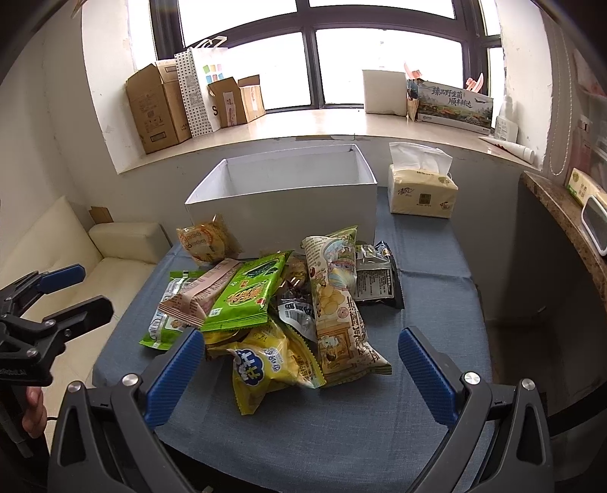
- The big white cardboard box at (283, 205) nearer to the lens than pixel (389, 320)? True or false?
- false
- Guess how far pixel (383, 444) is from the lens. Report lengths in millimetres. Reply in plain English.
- Looking through the camera, pixel (383, 444) is about 167 millimetres away.
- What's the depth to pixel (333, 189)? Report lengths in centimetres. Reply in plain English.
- Along the camera's viewing axis, pixel (333, 189) is 29.6 centimetres out.
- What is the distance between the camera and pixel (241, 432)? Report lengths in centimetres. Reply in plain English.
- The camera is separated from pixel (241, 432) by 19.3 centimetres.
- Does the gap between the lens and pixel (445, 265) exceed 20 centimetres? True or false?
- true
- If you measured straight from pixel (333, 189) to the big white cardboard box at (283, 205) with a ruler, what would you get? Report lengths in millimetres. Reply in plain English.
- The big white cardboard box at (283, 205) lies at a distance from pixel (333, 189) of about 73 millimetres.
